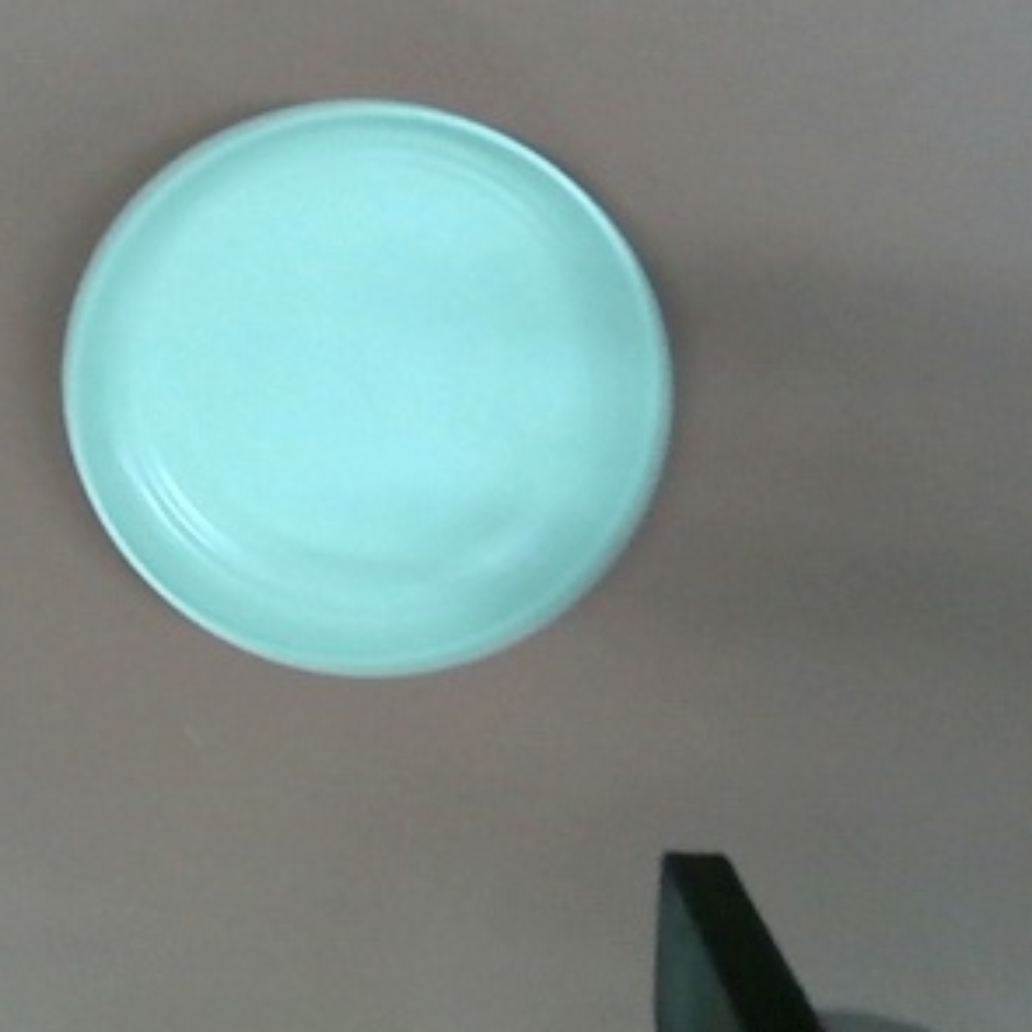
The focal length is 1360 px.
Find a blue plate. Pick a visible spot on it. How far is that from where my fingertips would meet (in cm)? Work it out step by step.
Where the fingertips would meet: at (272, 883), depth: about 16.4 cm
Blue plate: at (372, 365), depth: about 46.6 cm
Forward = object depth - fingertip depth = 46.6 - 16.4 = 30.2 cm
Right of the fingertips: about 1.4 cm
Down from the fingertips: about -6.8 cm
Distance = sqrt(forward^2 + right^2 + down^2) = sqrt(30.2^2 + 1.4^2 + (-6.8)^2) = 31.0 cm
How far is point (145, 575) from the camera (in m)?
0.474
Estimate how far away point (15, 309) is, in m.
0.468
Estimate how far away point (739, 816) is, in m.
0.530
